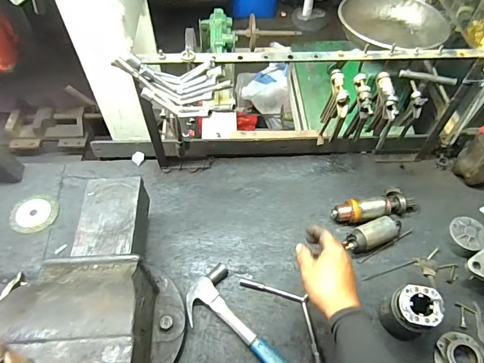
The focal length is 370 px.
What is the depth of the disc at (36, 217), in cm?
81.9
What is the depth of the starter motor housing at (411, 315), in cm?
66.8
